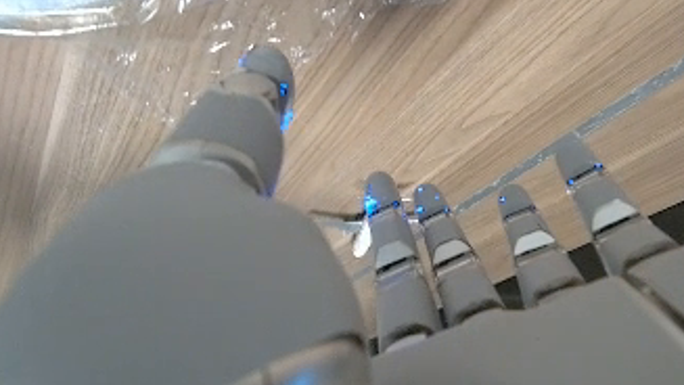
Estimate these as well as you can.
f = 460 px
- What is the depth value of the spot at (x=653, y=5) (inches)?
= 10.9
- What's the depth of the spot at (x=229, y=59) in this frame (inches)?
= 12.3
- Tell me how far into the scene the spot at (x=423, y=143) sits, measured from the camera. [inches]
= 15.9
